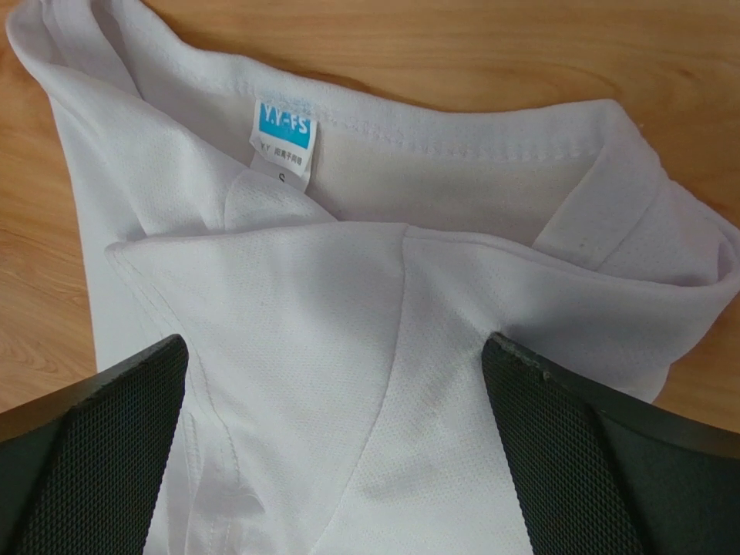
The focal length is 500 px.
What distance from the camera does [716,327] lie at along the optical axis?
124 millimetres

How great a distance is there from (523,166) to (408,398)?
0.078 meters

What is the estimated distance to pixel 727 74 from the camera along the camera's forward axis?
0.105 metres

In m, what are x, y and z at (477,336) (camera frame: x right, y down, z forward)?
(0.031, 0.017, 0.146)

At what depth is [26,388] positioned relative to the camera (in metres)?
0.343

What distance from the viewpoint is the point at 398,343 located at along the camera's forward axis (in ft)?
0.510

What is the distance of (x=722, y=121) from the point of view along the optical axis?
10.9 cm

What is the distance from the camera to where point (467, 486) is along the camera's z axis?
16.2cm

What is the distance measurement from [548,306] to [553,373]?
2.9cm

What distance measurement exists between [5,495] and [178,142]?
12.7 centimetres

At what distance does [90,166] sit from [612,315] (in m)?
0.192

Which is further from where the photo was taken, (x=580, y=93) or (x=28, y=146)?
(x=28, y=146)

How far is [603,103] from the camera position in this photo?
0.378 feet

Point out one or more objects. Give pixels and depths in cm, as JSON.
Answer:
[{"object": "small blue label", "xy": [284, 129], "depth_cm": 15.4}]

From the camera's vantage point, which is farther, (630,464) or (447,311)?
(447,311)

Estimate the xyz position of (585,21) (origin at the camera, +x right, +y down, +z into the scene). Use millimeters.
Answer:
(48, -57, 113)

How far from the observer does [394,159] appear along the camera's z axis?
0.144 meters
